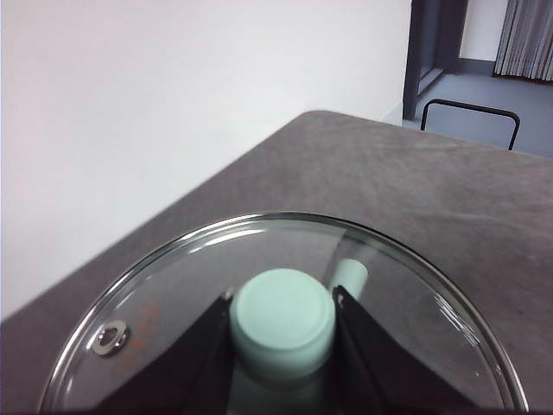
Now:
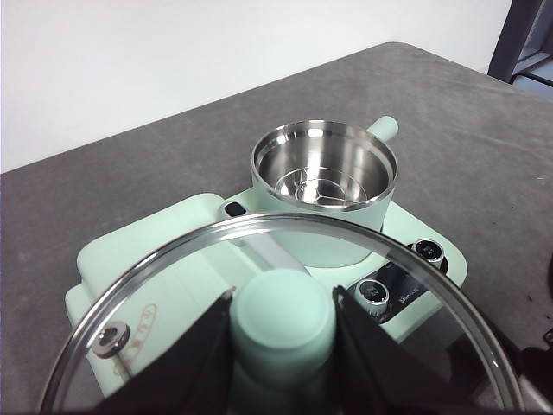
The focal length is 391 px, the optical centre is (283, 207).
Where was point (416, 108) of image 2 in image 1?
[362, 192]
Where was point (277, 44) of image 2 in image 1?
[183, 152]
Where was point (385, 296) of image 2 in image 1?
out of view
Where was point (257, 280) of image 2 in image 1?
moved
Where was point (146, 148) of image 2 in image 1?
[28, 349]
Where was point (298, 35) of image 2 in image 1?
[205, 134]
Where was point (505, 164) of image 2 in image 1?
[487, 248]
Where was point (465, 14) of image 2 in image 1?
[371, 63]
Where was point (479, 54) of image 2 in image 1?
[393, 95]
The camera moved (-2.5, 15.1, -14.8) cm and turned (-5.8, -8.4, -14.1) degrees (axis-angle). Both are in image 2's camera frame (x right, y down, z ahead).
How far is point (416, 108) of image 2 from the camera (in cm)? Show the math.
In image 1: (362, 192)
Lens distortion: small
With the camera's turn undone = (362, 192) rotated by (5.8, 8.4, 14.1) degrees = (431, 179)
Parallax in y = 179 - 108 = 71 px
Pixels from centre = 179 - 207 = -28 px
Depth = (focal length · move down - pixels from centre · move ahead) / parallax = (391 · 15.1 - (-28) · (-14.8)) / 71 = (5904.1 - 414.4) / 71 = 5489.7 / 71 = 77.3 cm
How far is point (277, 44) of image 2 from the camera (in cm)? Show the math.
In image 1: (183, 152)
Lens distortion: small
With the camera's turn undone = (183, 152) rotated by (5.8, 8.4, 14.1) degrees = (261, 97)
Parallax in y = 97 - 44 = 53 px
Pixels from centre = 97 - 207 = -110 px
Depth = (focal length · move down - pixels from centre · move ahead) / parallax = (391 · 15.1 - (-110) · (-14.8)) / 53 = (5904.1 - 1628) / 53 = 4276.1 / 53 = 80.7 cm
